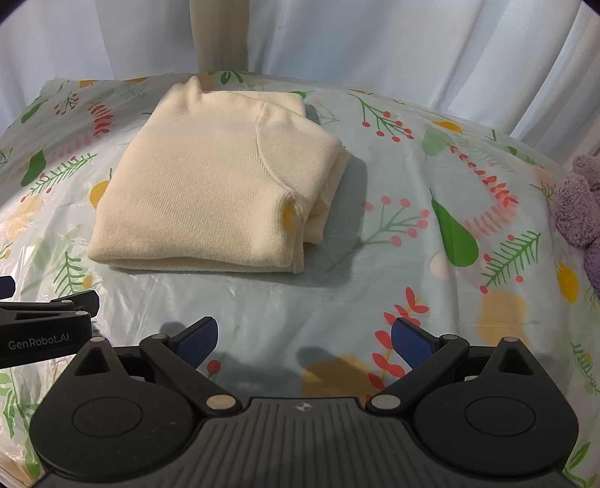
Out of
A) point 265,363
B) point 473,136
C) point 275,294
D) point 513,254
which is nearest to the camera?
point 265,363

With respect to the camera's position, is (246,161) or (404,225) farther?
(404,225)

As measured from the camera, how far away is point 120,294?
0.654 feet

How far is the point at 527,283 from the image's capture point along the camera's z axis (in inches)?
9.45

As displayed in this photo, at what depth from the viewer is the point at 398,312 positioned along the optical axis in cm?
22.3

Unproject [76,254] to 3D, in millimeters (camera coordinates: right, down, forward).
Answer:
(-232, 0, 216)

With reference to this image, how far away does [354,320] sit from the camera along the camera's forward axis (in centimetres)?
21.4

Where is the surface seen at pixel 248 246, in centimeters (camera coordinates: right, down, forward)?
(-3.8, -0.5, 19.1)

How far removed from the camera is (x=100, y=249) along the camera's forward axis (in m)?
0.19

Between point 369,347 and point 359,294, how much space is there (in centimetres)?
4.4

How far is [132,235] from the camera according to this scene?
0.629 ft

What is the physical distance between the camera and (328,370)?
0.20m

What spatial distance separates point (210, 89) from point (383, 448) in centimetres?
45.0

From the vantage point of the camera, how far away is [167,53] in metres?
0.38

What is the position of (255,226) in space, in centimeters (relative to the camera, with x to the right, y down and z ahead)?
(-3.4, -2.0, 19.5)

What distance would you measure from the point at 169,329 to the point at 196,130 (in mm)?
198

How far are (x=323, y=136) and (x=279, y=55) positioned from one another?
270mm

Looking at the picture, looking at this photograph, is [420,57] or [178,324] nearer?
[178,324]

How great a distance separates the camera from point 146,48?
358 mm

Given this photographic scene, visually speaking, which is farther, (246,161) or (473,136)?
(473,136)

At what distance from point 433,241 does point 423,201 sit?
5.4cm

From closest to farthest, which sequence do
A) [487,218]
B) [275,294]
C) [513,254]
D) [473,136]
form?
[275,294] < [513,254] < [487,218] < [473,136]

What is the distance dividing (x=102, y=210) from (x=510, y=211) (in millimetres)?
463
